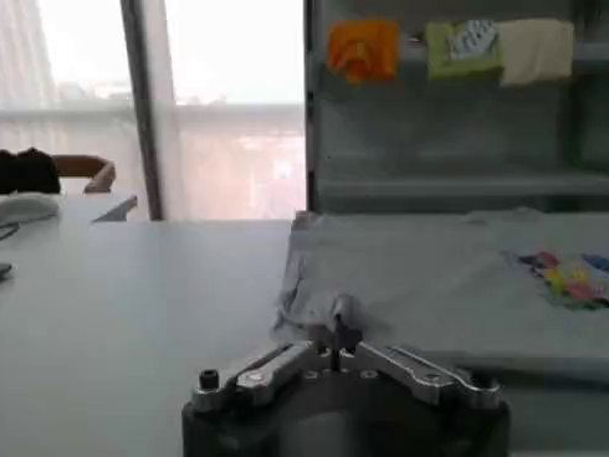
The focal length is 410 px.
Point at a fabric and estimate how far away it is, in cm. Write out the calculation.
Location: (464, 52)
Endpoints: (428, 51), (498, 44)
Span in the image = sqrt((498 - 428)^2 + (51 - 44)^2) = 70 px
Physical span: about 18.4 cm
Depth = focal length * physical span / span in the image = 410 * 18.4 / 70 = 107.8 cm
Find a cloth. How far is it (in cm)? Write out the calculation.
Location: (362, 45)
Endpoints: (328, 50), (397, 50)
Span in the image = 397 - 328 = 69 px
Physical span: about 17.8 cm
Depth = focal length * physical span / span in the image = 410 * 17.8 / 69 = 105.8 cm
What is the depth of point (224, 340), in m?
0.338
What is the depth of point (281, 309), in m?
0.377
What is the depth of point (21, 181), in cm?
154.0
